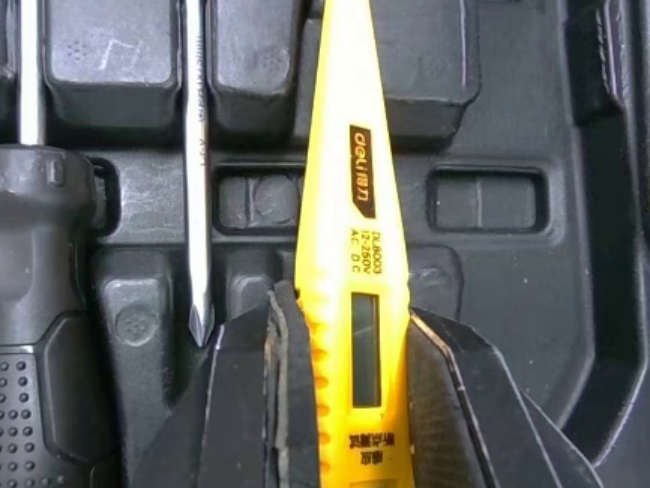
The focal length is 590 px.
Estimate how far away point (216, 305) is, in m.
0.099
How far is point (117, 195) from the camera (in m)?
0.100
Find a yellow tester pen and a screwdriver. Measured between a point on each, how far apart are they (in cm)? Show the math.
Yellow tester pen: at (353, 262), depth: about 9.1 cm
Screwdriver: at (32, 476), depth: about 8.1 cm
Gap in the image plane: about 5.4 cm
Depth gap = 9.1 - 8.1 = 1.0 cm
Straight-line distance = sqrt(gap in the image plane^2 + depth gap^2) = sqrt(5.4^2 + 1.0^2) = 5.5 cm
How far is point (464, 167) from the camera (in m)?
0.115
